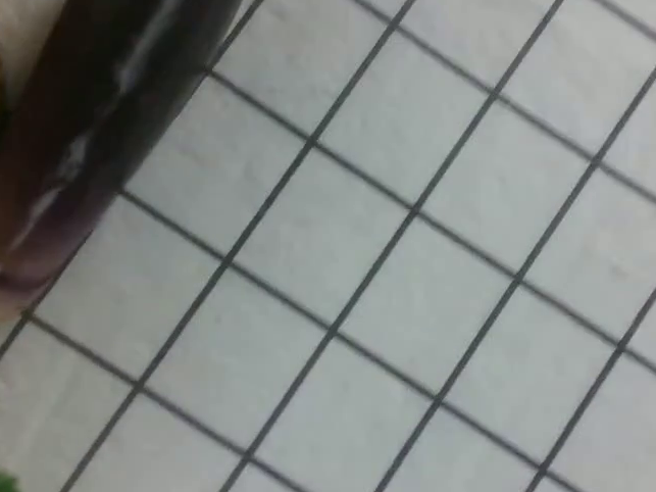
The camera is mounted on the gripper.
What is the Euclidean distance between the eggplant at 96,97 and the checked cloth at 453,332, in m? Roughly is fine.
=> 0.13 metres or so.
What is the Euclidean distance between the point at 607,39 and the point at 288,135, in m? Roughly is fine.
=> 0.11 metres or so.
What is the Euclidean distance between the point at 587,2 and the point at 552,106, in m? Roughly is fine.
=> 0.04 metres or so.
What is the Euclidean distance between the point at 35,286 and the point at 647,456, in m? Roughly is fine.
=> 0.19 metres or so.
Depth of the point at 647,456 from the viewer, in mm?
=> The camera is 281 millimetres from the point at 647,456.
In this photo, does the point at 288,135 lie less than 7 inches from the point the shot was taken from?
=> no
